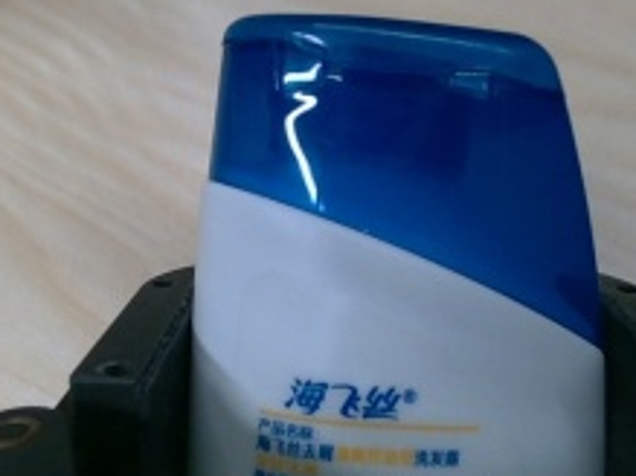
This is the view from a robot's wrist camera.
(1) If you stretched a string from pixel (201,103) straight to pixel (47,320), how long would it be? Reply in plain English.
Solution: Estimated: 6.6 centimeters.
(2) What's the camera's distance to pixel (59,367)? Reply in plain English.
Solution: The depth is 14.7 centimeters.
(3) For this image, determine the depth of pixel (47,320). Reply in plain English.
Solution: Its depth is about 15.1 centimeters.
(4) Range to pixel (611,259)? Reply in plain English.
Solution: Pixel (611,259) sits about 14.9 centimeters away.
